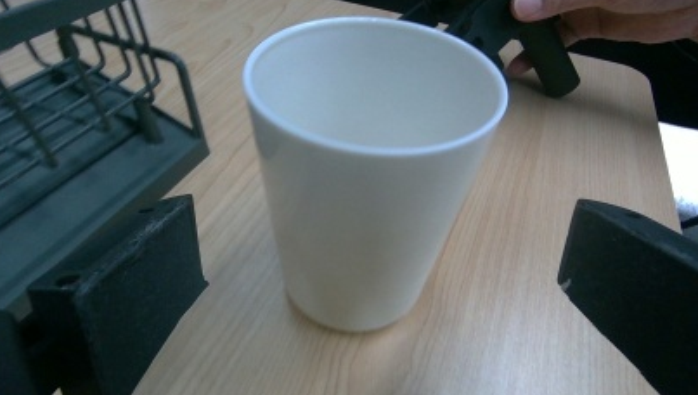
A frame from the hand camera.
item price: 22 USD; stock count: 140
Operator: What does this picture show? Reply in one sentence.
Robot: A plain white cup stands on a light wood-grain table between two dark gripper jaws, with a dark wire rack to the left and a person's hand holding a dark object in the background.
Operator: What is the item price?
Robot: The item price is 22 USD.
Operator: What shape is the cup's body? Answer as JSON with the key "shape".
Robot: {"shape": "tapered cylinder, wider at the top than at the base"}
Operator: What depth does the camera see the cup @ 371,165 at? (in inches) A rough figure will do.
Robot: 3
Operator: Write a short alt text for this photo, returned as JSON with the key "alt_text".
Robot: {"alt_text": "White cup on a wooden table between two dark gripper jaws, beside a dark wire rack"}
